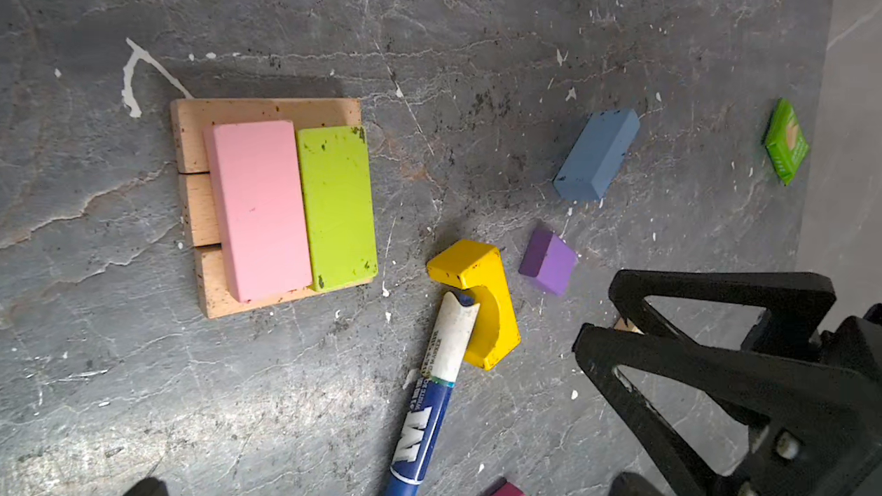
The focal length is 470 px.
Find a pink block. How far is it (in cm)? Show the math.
Location: (253, 150)
Endpoints: (218, 215), (302, 203)
Size in the image = sqrt((302 - 218)**2 + (215 - 203)**2) = 85 px
True size ~ 3.1 cm
Depth = focal length * true size / size in the image = 470 * 3.1 / 85 = 17.1 cm
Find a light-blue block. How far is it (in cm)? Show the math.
Location: (595, 160)
Endpoints: (572, 200), (623, 110)
Size in the image = sqrt((623 - 572)**2 + (200 - 110)**2) = 103 px
True size ~ 6.4 cm
Depth = focal length * true size / size in the image = 470 * 6.4 / 103 = 29.2 cm
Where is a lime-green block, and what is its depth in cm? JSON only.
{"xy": [333, 148], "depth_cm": 18.6}
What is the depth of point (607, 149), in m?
0.29
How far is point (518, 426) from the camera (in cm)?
31.7
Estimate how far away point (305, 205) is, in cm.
18.3
